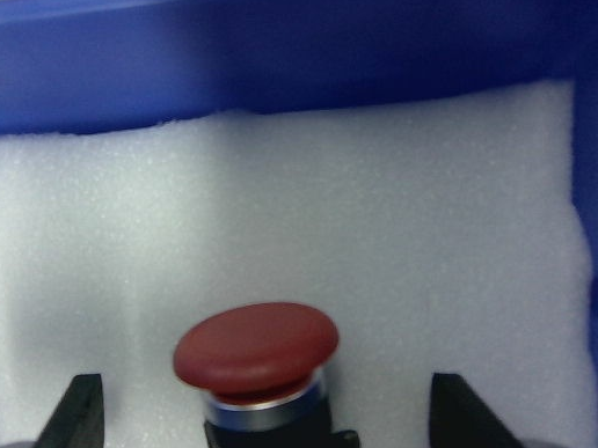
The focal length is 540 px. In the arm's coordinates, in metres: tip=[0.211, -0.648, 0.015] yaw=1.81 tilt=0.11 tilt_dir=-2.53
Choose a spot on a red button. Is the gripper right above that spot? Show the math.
Red button: pixel (257, 343)
Going straight down, the gripper lands at: (271, 384)
Gap right in the picture ~ -0.003 m
Gap up in the picture ~ 0.025 m
Picture right, in the arm's axes = (cos(yaw), sin(yaw)) = (cos(1.81), sin(1.81)) = (-0.237, 0.972)
Picture up, in the arm's axes = (-sin(yaw), cos(yaw)) = (-0.972, -0.237)
Move = gap right * picture right + gap up * picture up = -0.003 * (-0.237, 0.972) + 0.025 * (-0.972, -0.237) = (-0.024, -0.009) m
Goal = tip + move = (0.211, -0.648) + (-0.024, -0.009) = (0.187, -0.657) m
Length of the move = sqrt((-0.024)**2 + (-0.009)**2) = 0.026 m
Lined up (within 0.02 m)? 0.026 >= 0.02, so no
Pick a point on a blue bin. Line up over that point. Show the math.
Blue bin: pixel (203, 38)
Going straight down, the gripper lands at: (271, 384)
Gap right in the picture ~ -0.014 m
Gap up in the picture ~ 0.092 m
Picture right, in the arm's axes = (cos(yaw), sin(yaw)) = (cos(1.81), sin(1.81)) = (-0.237, 0.972)
Picture up, in the arm's axes = (-sin(yaw), cos(yaw)) = (-0.972, -0.237)
Move = gap right * picture right + gap up * picture up = -0.014 * (-0.237, 0.972) + 0.092 * (-0.972, -0.237) = (-0.086, -0.035) m
Goal = tip + move = (0.211, -0.648) + (-0.086, -0.035) = (0.125, -0.683) m
Length of the move = sqrt((-0.086)**2 + (-0.035)**2) = 0.093 m
Lined up before moving (within 0.02 m)? 0.093 >= 0.02, so no
